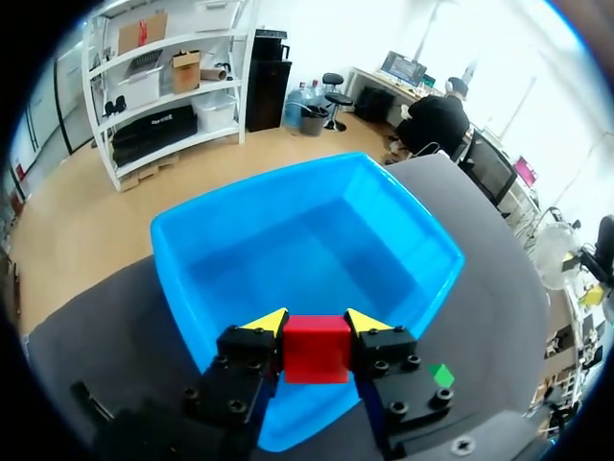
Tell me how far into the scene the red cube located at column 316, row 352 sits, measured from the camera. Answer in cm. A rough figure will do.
8
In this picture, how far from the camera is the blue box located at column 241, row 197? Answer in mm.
149
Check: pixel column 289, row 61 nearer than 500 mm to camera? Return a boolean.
False
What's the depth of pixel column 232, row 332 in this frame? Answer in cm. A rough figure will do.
8
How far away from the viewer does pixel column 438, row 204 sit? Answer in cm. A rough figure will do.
33
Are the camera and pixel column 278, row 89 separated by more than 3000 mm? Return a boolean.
False
